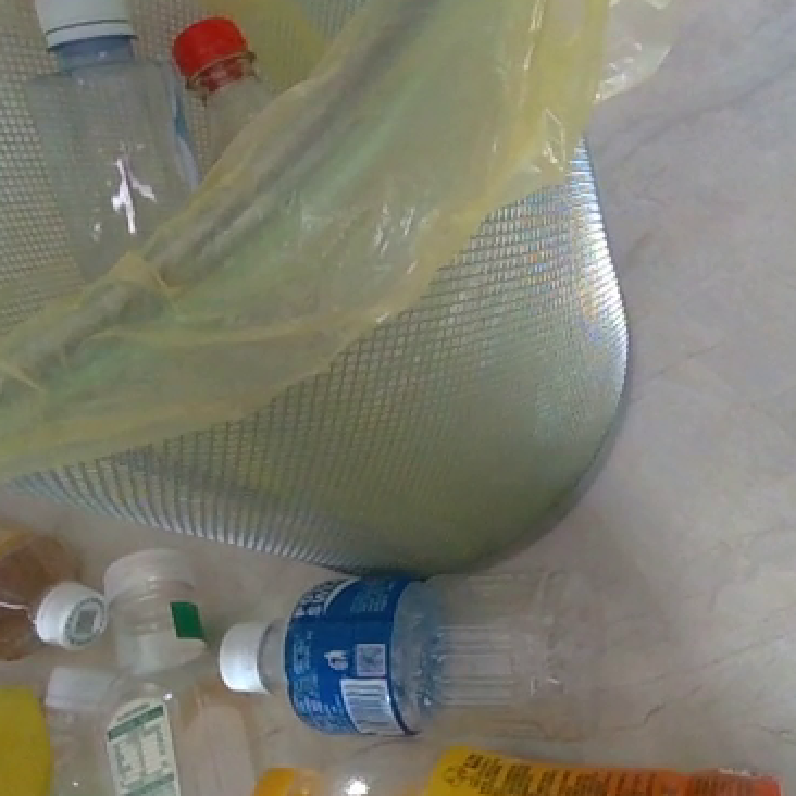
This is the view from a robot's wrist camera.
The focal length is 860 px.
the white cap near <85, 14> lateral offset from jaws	left: 143 millimeters
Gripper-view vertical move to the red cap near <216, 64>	up
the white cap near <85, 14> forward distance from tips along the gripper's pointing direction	284 millimeters
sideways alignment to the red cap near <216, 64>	left: 105 millimeters
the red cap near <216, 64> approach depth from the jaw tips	317 millimeters
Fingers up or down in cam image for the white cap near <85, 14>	up
